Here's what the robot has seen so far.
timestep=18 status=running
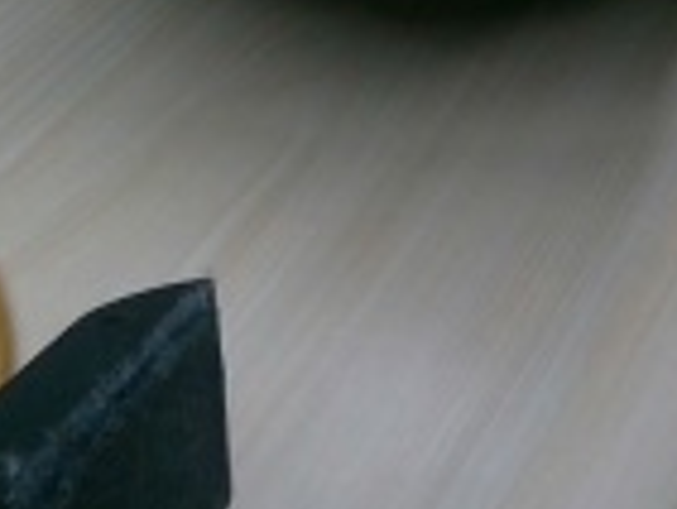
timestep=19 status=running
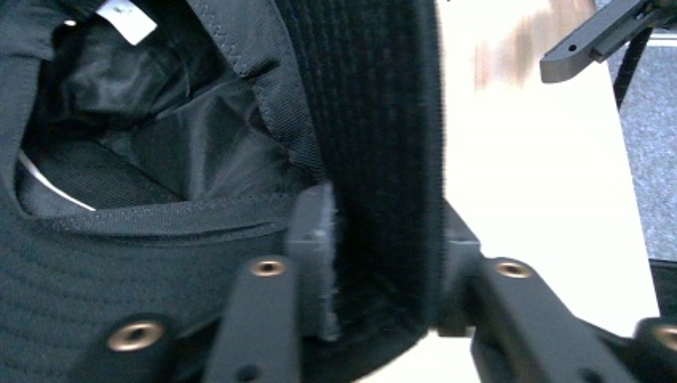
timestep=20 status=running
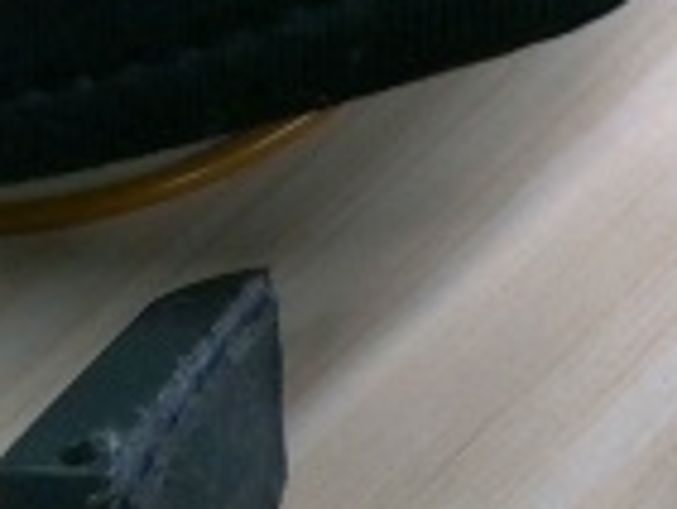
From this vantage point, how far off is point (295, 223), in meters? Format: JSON {"estimate_m": 0.188}
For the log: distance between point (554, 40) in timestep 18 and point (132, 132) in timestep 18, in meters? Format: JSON {"estimate_m": 0.114}
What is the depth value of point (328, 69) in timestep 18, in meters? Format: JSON {"estimate_m": 0.288}
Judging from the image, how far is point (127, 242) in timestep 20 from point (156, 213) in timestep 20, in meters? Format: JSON {"estimate_m": 0.007}
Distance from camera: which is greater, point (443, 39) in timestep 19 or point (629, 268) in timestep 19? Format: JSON {"estimate": "point (443, 39) in timestep 19"}
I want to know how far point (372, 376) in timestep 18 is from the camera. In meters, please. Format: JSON {"estimate_m": 0.226}
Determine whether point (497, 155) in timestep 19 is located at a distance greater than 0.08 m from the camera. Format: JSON {"estimate": true}
